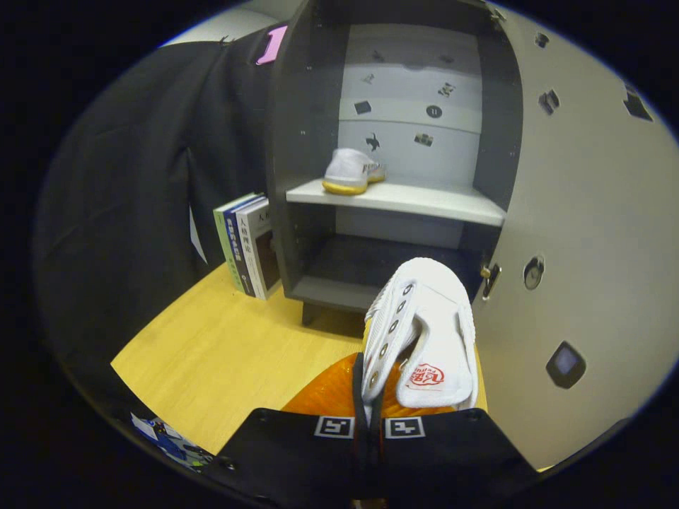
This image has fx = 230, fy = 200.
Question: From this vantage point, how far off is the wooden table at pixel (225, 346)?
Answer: 44 cm.

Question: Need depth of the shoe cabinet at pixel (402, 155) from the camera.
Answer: 51 cm.

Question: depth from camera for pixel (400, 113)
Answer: 45 cm.

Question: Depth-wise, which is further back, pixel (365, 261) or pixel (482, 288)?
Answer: Pixel (365, 261).

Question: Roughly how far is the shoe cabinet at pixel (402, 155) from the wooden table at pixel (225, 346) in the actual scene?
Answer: 65 cm.

